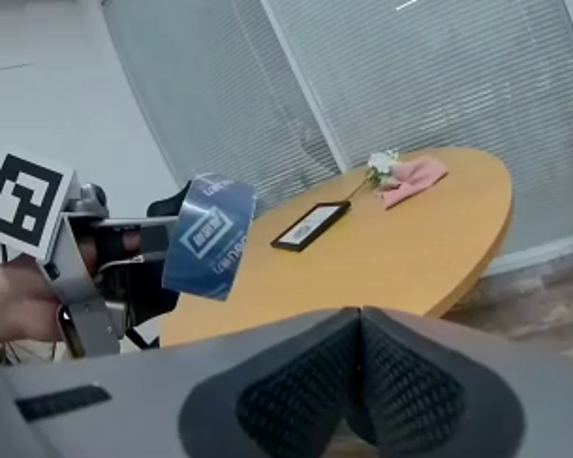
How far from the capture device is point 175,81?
4.716ft

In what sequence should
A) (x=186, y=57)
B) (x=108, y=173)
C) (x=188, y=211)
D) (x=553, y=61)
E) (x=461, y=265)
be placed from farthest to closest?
(x=108, y=173) → (x=186, y=57) → (x=553, y=61) → (x=461, y=265) → (x=188, y=211)

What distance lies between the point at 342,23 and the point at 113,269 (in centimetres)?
111.2

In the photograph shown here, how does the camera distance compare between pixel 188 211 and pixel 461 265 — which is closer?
pixel 188 211

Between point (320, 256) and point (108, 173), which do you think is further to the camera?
point (108, 173)

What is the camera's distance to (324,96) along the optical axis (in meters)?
1.094

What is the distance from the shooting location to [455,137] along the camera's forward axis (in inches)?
36.31

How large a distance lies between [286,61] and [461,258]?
1.090 metres

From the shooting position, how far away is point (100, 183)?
4.967ft

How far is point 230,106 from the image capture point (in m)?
1.346

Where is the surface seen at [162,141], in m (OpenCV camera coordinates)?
(-0.789, -0.512, 1.713)

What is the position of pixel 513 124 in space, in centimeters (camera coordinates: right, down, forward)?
(83.7, -36.5, 78.4)

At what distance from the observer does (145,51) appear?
144.1 cm

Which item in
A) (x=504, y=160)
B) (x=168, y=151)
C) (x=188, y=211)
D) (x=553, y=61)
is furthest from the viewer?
(x=168, y=151)

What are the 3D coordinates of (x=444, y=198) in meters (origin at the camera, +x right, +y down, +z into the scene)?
(0.332, -0.057, 0.538)

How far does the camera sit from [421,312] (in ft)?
1.072

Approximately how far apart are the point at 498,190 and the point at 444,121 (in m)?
0.614

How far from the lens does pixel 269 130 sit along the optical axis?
131.0cm

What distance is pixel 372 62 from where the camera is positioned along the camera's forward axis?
36.44 inches

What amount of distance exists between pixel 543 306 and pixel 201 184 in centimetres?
128.3

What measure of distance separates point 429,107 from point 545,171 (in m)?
0.556

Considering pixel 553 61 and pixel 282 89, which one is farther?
pixel 282 89

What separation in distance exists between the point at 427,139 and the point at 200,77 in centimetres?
116.8
